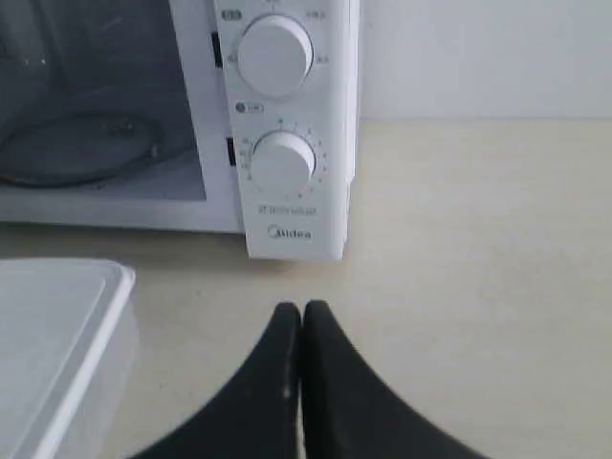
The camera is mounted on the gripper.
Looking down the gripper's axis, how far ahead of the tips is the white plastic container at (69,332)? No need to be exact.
15 cm.
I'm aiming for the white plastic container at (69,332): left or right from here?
Left.
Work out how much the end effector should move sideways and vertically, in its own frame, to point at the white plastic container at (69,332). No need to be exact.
Left by 14 cm and down by 10 cm.
